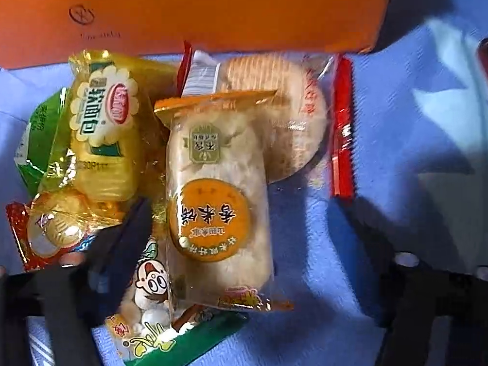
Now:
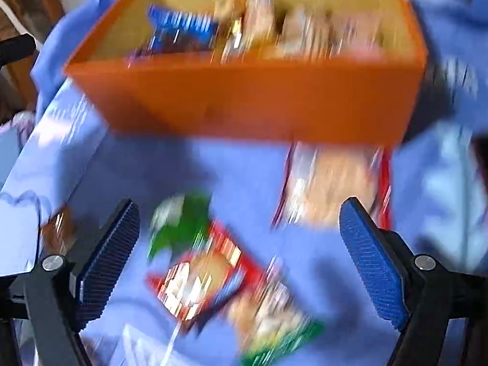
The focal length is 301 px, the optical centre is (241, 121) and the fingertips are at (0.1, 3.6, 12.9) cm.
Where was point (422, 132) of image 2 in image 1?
[405, 36]
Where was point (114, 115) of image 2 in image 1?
out of view
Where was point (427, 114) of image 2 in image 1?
[412, 12]
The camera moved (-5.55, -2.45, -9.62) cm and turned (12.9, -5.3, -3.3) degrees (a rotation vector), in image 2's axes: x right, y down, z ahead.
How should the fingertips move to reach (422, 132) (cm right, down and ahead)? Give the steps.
Same point in image 1: (405, 36)
Lens distortion: too large to triangulate
Estimated depth ≈ 26.1 cm
Right of the camera ≈ 18.1 cm
Down from the camera ≈ 1.1 cm
Offset = (right, down, depth) − fingertips = (18.1, 1.1, 26.1) − (0.1, 3.6, 12.9) = (18.0, -2.5, 13.2) cm
If I closed now, would that point be between the fingertips? no
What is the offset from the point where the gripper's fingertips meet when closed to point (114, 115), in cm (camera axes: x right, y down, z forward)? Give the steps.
Same point in image 1: out of view, so can't triangulate
Estimated depth ≈ 32.3 cm
Right of the camera ≈ -14.5 cm
Down from the camera ≈ -0.7 cm
Offset = (right, down, depth) − fingertips = (-14.5, -0.7, 32.3) − (0.1, 3.6, 12.9) = (-14.6, -4.3, 19.4) cm
If I closed now, would that point be between the fingertips? no
